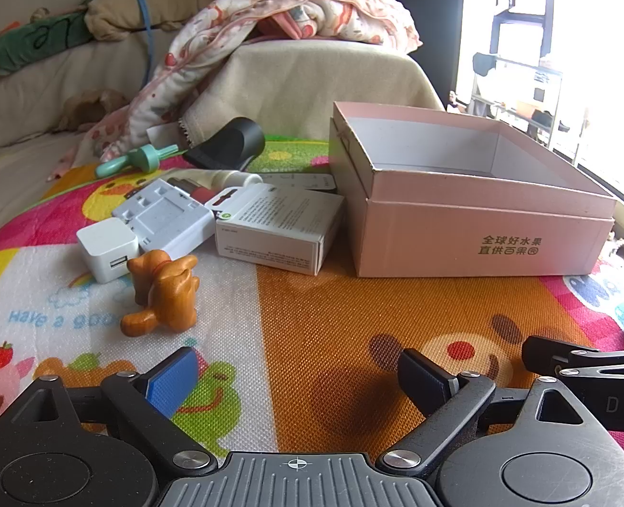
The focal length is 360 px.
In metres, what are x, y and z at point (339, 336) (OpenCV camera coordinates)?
(0.013, 0.040, 0.169)

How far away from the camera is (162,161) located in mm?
362

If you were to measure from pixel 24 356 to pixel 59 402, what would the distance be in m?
0.109

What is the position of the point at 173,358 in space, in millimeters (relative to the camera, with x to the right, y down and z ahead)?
(-49, 37, 116)

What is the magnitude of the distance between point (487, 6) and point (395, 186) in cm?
335.1

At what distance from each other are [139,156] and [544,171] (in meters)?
0.395

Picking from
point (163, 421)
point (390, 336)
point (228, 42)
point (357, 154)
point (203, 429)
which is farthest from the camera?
point (228, 42)

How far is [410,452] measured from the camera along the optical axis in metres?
0.062

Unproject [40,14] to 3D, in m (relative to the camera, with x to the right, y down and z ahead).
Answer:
(-0.885, -0.821, 0.720)

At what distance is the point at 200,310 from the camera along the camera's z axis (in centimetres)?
18.0

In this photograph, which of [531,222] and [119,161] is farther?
[119,161]

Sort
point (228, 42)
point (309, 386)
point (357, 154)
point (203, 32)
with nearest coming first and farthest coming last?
point (309, 386) < point (357, 154) < point (228, 42) < point (203, 32)

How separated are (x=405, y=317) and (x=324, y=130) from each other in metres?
0.331

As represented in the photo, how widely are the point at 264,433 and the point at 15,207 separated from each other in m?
0.612

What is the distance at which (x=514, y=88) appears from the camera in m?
2.122

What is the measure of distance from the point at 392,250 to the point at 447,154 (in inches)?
8.58

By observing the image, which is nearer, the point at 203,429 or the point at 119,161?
the point at 203,429

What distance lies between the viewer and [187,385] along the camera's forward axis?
12.3 centimetres

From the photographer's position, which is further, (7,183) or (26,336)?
(7,183)

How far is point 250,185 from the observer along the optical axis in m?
0.249

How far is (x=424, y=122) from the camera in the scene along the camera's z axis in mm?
338

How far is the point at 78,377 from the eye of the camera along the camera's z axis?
133 mm

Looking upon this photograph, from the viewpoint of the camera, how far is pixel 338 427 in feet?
0.421
